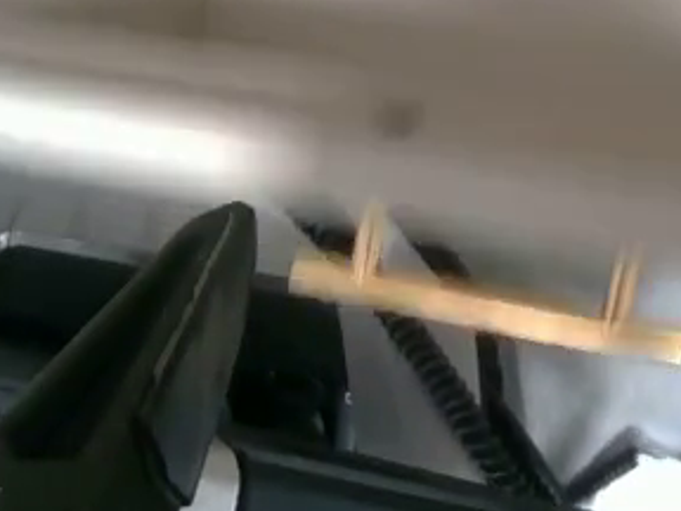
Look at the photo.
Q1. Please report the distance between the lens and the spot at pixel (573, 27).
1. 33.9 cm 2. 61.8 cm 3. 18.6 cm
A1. 1. 33.9 cm

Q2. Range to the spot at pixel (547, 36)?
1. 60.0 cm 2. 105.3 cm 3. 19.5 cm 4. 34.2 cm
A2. 4. 34.2 cm

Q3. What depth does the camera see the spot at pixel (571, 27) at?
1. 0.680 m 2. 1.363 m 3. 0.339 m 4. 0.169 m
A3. 3. 0.339 m

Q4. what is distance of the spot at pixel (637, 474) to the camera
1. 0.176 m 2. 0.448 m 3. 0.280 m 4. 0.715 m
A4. 4. 0.715 m

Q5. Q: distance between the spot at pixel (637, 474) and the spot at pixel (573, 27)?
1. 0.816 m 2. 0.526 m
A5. 2. 0.526 m

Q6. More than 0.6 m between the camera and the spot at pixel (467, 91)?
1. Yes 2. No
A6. 2. No

